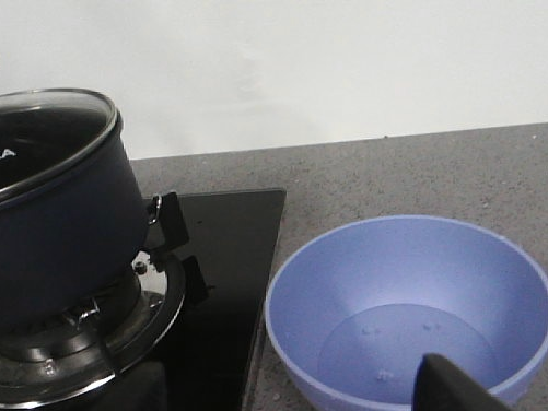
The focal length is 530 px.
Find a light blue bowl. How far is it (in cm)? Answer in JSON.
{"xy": [383, 292], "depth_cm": 36.3}
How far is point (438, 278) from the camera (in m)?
0.350
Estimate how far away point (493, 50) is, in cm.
52.7
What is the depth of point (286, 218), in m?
0.495
